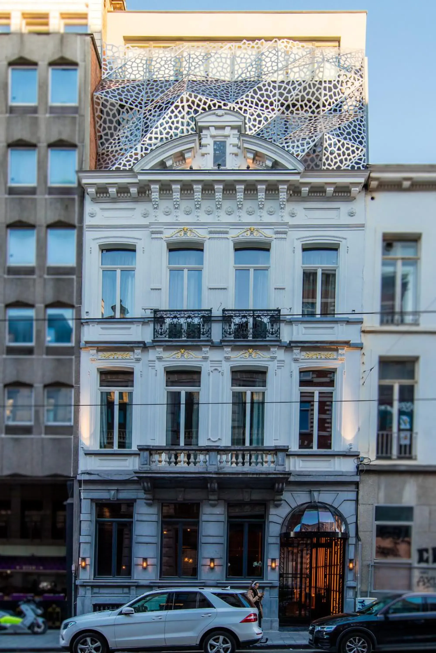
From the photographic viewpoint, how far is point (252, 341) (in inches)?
867

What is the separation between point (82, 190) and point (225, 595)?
13.0 meters

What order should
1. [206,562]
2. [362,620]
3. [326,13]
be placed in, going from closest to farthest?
1. [362,620]
2. [206,562]
3. [326,13]

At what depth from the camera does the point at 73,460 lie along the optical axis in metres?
22.4

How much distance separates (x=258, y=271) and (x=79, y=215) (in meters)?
5.97

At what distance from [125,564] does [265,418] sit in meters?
6.14

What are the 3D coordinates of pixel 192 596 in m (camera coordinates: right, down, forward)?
(-0.61, 6.40, 17.20)

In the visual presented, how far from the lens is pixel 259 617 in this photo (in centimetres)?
1875

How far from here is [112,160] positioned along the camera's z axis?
24047 mm

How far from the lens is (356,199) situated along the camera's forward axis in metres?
22.7

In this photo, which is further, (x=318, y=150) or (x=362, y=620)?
(x=318, y=150)

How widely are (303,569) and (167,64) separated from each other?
1732 centimetres

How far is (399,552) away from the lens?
21.5 m

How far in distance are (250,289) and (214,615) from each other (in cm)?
989

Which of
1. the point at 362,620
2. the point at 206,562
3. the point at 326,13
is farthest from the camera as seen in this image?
the point at 326,13

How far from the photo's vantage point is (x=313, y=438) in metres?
22.2

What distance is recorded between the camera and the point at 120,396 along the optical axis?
2284cm

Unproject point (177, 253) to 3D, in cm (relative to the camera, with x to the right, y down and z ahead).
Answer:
(-129, -233, 2311)

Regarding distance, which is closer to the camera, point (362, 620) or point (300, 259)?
point (362, 620)

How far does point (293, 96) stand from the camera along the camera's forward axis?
24578 mm

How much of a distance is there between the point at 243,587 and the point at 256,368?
650 cm

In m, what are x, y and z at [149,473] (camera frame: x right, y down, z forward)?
(-2.00, 4.31, 21.27)

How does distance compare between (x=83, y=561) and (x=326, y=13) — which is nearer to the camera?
(x=83, y=561)
